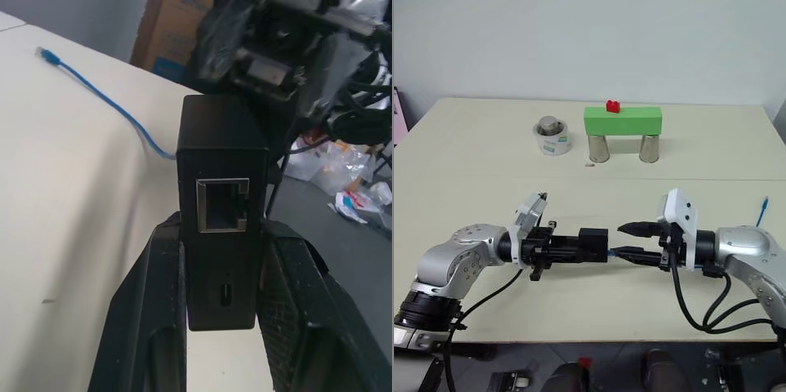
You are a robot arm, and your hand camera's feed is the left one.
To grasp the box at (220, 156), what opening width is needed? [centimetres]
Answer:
2.0 centimetres
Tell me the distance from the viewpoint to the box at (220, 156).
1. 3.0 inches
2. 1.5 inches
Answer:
1.
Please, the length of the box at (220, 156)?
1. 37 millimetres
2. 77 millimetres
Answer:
2.
